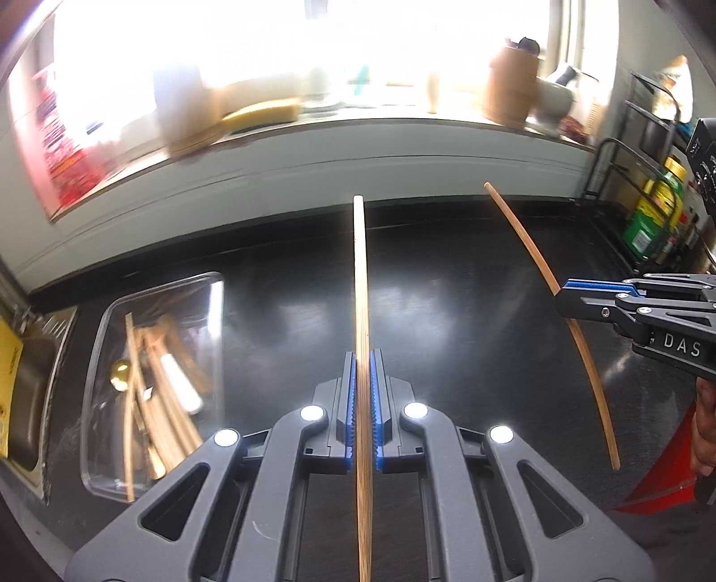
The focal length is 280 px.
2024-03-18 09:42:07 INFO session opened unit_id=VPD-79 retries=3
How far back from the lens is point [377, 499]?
188 millimetres.
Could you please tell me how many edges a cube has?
12 edges
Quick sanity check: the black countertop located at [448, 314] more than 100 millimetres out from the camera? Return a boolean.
True
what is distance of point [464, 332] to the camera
301 millimetres.
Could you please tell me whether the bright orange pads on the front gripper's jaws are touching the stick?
The pads on the jaws are actually blue, not orange, and they are pressed against the stick.
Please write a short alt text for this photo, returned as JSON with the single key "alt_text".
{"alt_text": "A gripper holds a thin wooden stick over a dark kitchen counter, with a second gripper holding another stick on the right."}
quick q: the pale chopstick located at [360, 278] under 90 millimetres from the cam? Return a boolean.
False
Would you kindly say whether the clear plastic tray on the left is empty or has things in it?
It has utensils in it
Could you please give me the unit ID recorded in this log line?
VPD-79
